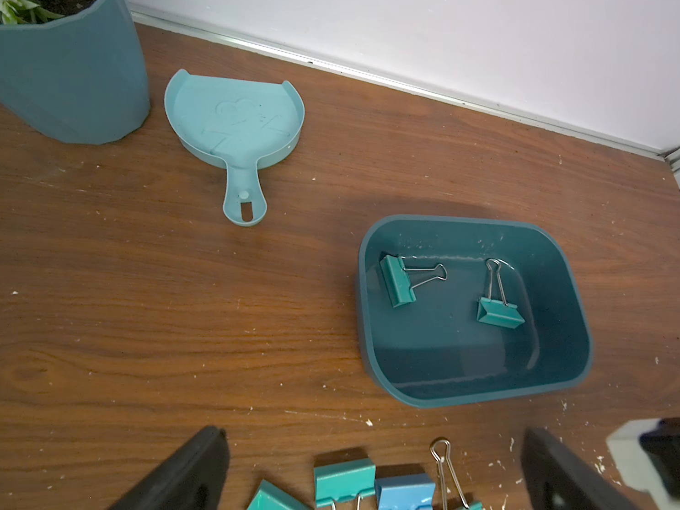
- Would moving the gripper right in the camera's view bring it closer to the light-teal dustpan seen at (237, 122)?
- No.
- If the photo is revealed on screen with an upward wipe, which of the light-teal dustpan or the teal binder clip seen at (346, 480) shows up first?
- The teal binder clip.
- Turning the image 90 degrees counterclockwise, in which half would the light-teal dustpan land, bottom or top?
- Bottom.
